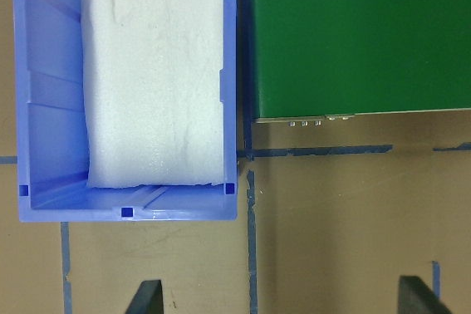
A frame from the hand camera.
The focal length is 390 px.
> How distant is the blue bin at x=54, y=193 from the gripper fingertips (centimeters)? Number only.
31.4
